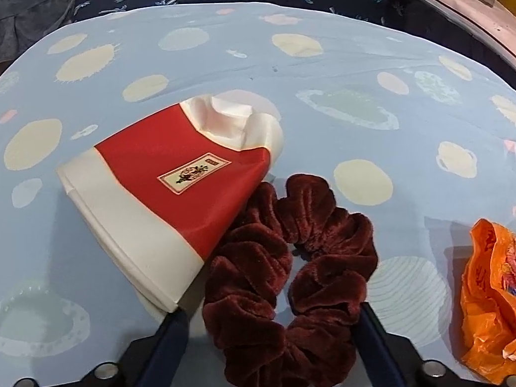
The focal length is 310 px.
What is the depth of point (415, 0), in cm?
49.1
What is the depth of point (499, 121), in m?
0.23
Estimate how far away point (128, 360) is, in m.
0.08
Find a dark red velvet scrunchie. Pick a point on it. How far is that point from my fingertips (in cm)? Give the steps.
Where the fingertips would meet: pixel (267, 307), depth ≈ 13.1 cm
Dark red velvet scrunchie: pixel (292, 288), depth ≈ 12.0 cm
Forward = object depth − fingertip depth = 12.0 − 13.1 = -1.1 cm
Right of the fingertips ≈ 1.0 cm
Down from the fingertips ≈ -1.1 cm
Distance = √(forward² + right² + down²) = √((-1.1)² + 1.0² + (-1.1)²) = 1.8 cm
